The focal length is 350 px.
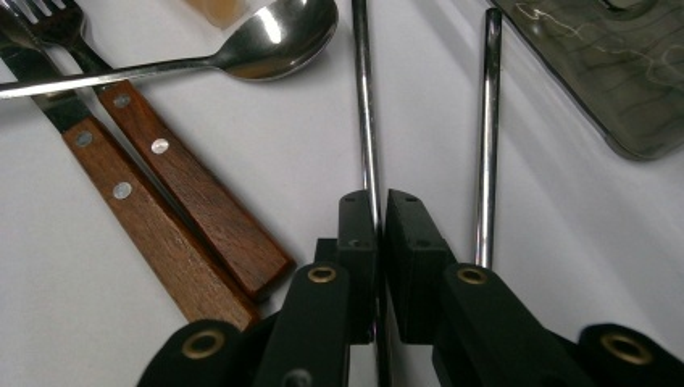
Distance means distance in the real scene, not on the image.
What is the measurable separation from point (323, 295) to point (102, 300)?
0.279ft

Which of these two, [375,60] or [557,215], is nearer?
[557,215]

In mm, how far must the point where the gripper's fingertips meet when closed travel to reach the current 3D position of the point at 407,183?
18

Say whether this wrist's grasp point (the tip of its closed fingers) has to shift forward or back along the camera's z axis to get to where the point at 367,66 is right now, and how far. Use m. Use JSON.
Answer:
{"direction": "forward", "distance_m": 0.024}

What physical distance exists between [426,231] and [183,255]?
2.71 inches

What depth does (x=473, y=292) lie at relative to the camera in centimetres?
6.1

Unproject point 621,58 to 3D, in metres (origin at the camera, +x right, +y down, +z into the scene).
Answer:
(0.085, -0.041, 0.106)

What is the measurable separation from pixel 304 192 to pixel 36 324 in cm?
8.9

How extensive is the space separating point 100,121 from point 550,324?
16.4 centimetres

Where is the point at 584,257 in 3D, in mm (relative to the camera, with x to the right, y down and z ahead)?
(74, 19, 106)

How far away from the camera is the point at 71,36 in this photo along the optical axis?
14.6 cm

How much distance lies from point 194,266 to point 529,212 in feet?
0.341

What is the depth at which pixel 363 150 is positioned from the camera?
12.3 centimetres

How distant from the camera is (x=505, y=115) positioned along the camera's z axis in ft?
0.416

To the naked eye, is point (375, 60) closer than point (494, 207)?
No

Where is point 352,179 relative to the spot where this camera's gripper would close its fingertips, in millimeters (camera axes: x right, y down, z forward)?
(-5, -11, 7)

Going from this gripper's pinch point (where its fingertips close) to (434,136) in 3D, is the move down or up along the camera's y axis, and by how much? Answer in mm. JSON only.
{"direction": "up", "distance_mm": 27}

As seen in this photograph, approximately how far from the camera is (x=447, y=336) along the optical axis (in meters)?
0.066

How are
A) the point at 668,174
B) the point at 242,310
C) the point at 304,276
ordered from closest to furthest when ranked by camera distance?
the point at 304,276 → the point at 242,310 → the point at 668,174

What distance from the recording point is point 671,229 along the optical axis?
108mm

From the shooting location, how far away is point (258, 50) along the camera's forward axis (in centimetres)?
13.1

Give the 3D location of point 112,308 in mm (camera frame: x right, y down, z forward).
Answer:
(-69, 35, 105)

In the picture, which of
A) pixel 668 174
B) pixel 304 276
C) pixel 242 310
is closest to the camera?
pixel 304 276

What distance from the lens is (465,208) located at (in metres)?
0.114

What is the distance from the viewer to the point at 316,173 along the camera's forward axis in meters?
0.121

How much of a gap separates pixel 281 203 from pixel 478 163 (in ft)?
0.224

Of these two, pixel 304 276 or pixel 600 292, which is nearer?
pixel 304 276
